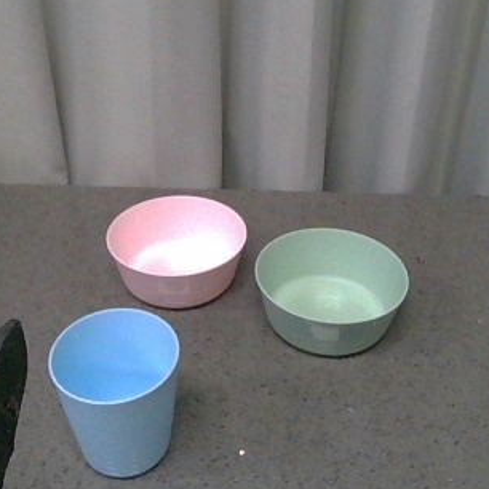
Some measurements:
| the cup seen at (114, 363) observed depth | 0.415 m |
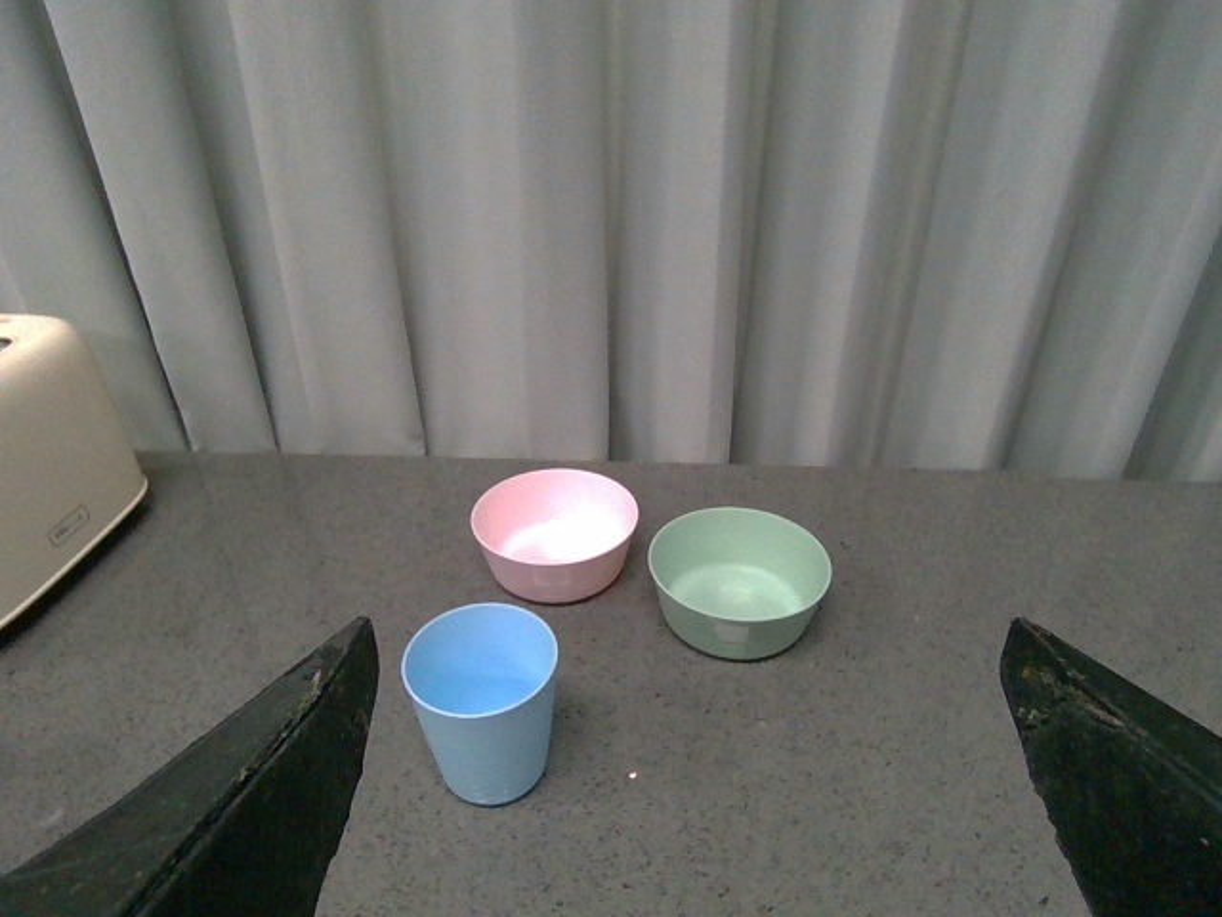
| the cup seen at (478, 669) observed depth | 0.416 m |
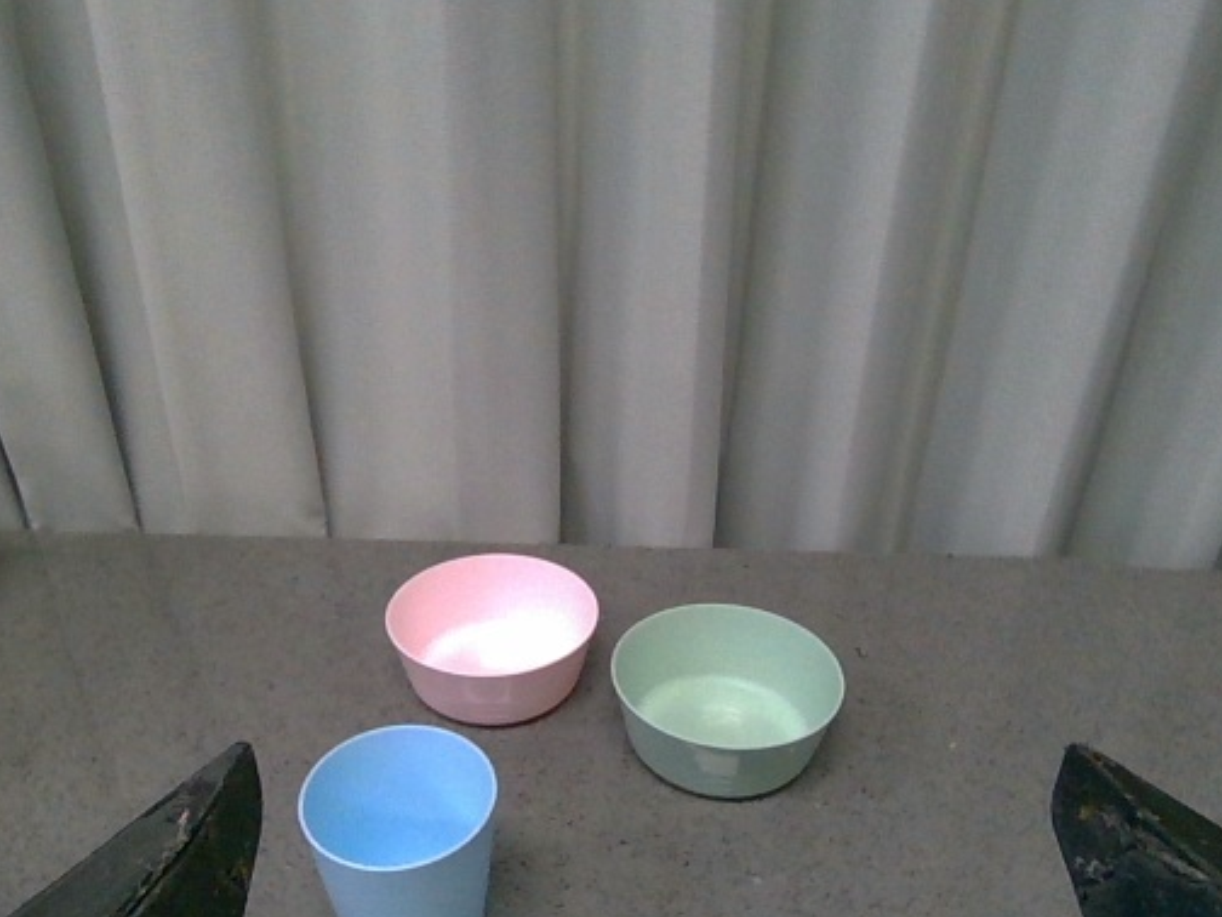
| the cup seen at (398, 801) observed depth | 0.415 m |
